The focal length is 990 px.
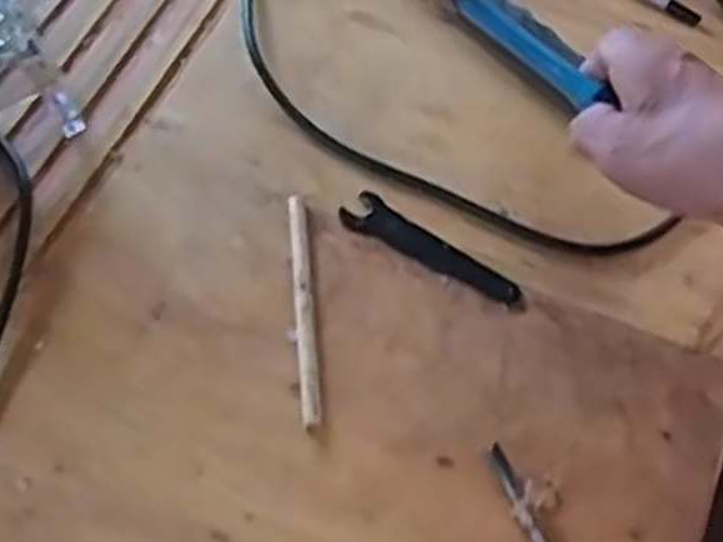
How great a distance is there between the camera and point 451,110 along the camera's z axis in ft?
2.07

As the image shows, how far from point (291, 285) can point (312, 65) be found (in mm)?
167

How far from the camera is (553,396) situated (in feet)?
1.74

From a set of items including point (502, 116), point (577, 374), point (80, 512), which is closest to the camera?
point (80, 512)

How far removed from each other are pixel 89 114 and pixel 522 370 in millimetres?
314

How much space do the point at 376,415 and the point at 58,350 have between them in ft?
0.58

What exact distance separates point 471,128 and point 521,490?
234 mm

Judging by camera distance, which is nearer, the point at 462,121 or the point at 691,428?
the point at 691,428

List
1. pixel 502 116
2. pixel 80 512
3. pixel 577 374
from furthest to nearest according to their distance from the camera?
1. pixel 502 116
2. pixel 577 374
3. pixel 80 512

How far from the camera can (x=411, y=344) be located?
1.788ft

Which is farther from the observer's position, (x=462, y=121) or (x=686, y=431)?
(x=462, y=121)

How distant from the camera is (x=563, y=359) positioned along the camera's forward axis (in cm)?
54.5

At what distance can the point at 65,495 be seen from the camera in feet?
1.62

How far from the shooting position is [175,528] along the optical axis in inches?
19.22

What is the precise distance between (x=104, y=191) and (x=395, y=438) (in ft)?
0.76

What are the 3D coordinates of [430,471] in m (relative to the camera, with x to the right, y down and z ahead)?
(0.035, 0.102, 0.508)

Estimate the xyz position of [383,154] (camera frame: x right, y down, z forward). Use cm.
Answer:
(1.4, -7.2, 61.1)

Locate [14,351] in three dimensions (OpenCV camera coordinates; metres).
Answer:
(-0.188, 0.044, 0.533)

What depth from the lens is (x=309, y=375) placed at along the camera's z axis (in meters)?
0.53

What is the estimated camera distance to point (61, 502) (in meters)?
0.49

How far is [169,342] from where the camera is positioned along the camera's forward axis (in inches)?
21.33

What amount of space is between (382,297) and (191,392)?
119 mm
